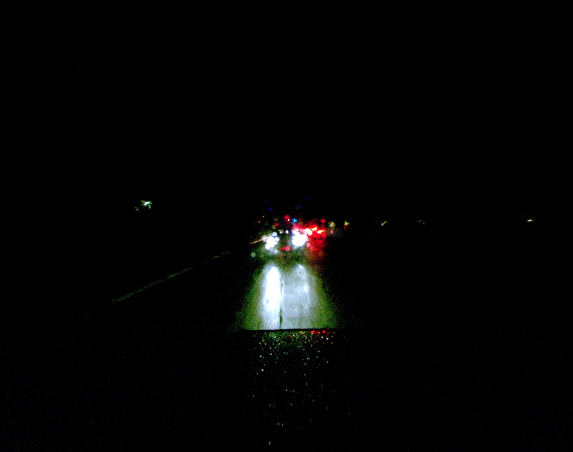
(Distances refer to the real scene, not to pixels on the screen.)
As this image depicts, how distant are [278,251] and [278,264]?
138cm

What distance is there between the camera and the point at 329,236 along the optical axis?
103ft

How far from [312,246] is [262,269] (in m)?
9.19

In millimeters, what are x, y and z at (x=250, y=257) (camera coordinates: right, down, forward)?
(-2185, 1736, 11851)

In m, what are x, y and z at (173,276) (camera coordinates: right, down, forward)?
(-4.10, 1.73, 7.23)

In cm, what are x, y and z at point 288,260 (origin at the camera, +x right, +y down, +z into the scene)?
(5, 166, 1053)

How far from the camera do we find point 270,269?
828 centimetres

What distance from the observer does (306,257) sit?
445 inches

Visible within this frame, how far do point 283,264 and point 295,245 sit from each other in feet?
7.45

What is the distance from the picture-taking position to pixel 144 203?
1316 inches

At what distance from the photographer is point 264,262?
1016cm

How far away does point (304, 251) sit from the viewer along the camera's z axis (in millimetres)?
14047

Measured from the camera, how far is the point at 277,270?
801 centimetres

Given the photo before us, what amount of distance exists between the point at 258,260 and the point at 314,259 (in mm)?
2926

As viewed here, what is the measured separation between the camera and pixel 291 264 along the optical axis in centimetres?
928

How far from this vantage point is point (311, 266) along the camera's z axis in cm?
868
